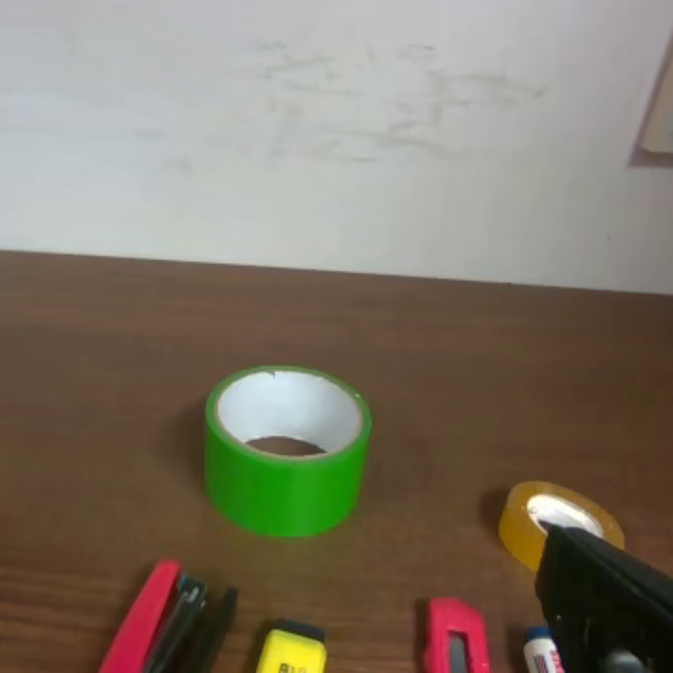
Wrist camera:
With the camera held level facing south, which way from centre lies the yellow tape roll seen at (545, 501), west or east?
West.
Fill the blank with left or right so the sentence is incorrect for the camera view: 'The gripper is not to the ___ of the yellow tape roll seen at (545, 501).'
Left.
